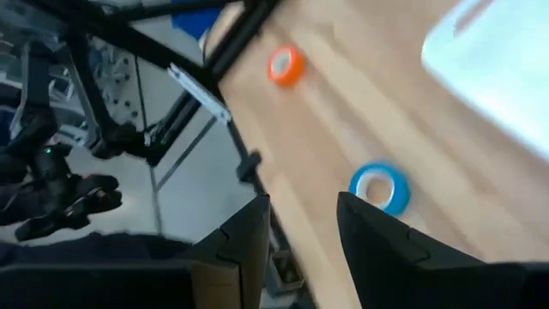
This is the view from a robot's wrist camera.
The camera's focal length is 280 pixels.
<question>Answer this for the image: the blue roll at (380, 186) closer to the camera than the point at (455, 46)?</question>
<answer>No</answer>
